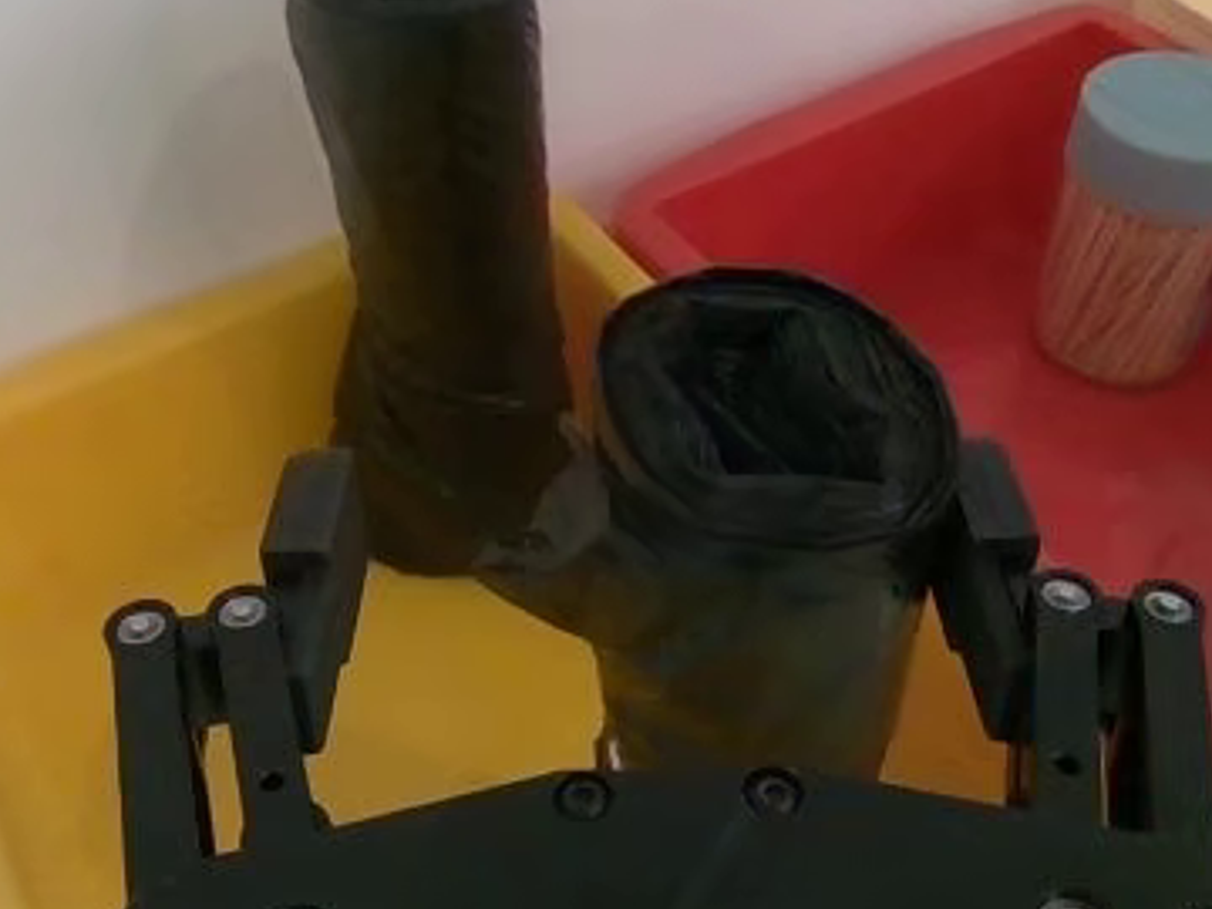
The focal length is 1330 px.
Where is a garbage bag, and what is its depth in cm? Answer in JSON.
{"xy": [415, 18], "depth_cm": 23.4}
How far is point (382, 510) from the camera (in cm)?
31.9
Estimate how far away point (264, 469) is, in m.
0.334
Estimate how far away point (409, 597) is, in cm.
32.3
